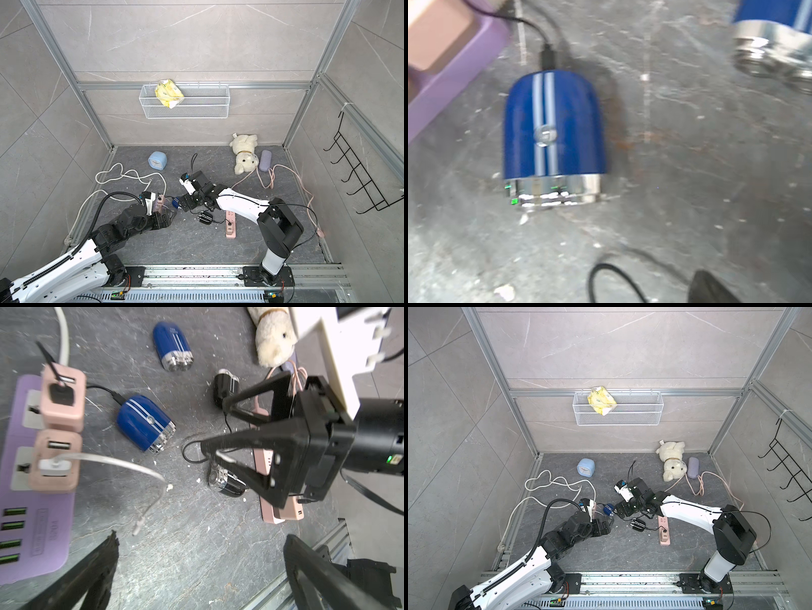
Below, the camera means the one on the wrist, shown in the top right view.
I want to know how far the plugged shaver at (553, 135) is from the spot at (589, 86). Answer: I get 33mm.
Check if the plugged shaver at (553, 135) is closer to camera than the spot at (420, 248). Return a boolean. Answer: True
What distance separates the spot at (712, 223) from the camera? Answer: It's 194mm away.
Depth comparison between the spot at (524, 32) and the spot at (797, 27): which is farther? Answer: The spot at (524, 32), it's more distant.
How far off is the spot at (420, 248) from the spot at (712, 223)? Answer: My estimate is 172mm.
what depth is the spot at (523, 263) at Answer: The camera is 199mm from the spot at (523, 263).
